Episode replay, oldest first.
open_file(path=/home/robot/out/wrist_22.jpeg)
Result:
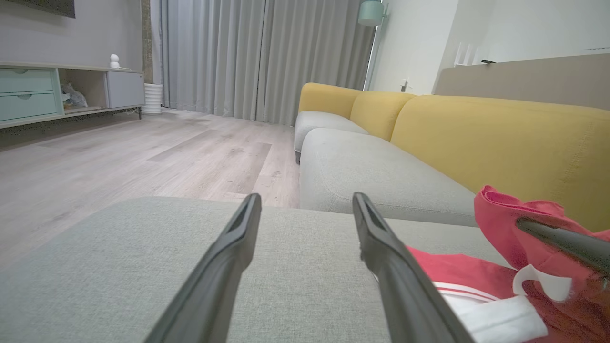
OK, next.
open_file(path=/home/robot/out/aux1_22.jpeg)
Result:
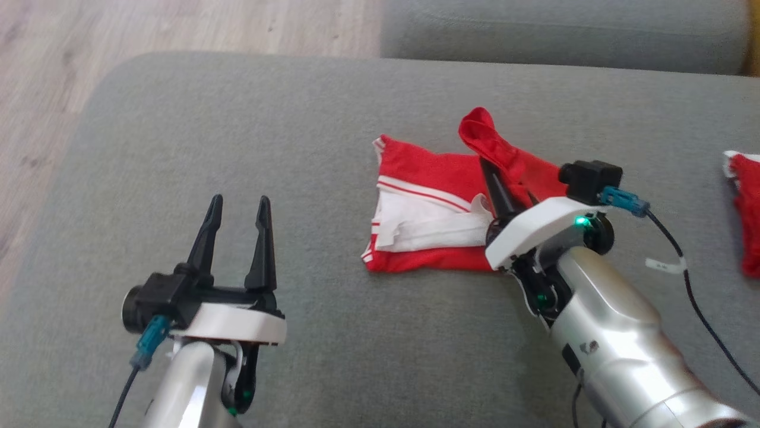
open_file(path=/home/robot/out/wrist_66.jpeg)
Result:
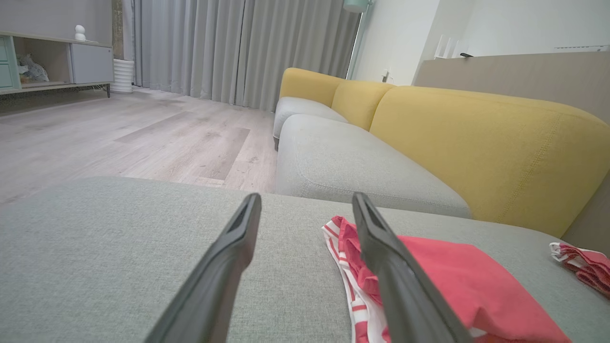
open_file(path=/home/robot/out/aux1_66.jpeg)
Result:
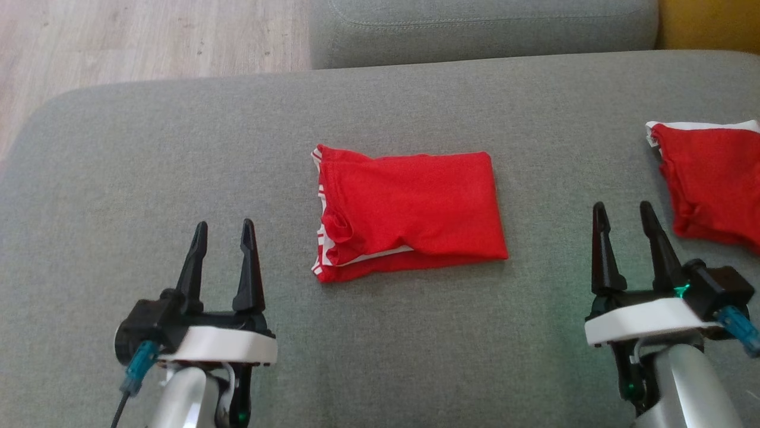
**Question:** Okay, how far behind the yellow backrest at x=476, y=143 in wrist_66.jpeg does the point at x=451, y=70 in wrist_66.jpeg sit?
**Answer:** about 0.61m

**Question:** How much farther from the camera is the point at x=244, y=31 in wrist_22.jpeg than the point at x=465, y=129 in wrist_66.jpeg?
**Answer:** 2.32m

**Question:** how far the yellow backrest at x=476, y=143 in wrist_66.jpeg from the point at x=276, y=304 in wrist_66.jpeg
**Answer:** about 0.86m

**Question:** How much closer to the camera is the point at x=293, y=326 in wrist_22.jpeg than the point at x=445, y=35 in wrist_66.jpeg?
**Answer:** 1.42m

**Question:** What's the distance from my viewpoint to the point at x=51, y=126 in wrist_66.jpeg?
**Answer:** about 1.34m

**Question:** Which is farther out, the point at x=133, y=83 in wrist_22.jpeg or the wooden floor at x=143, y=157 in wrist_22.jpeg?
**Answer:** the point at x=133, y=83 in wrist_22.jpeg

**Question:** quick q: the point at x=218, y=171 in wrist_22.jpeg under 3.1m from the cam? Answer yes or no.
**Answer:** yes

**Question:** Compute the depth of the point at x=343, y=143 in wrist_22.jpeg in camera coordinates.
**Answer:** about 1.09m

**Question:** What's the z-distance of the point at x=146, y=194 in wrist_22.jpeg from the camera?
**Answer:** about 1.09m

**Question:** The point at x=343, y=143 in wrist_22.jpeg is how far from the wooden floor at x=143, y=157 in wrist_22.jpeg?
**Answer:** about 1.30m

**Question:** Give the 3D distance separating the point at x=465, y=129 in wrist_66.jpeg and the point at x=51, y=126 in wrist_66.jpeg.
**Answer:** about 2.19m

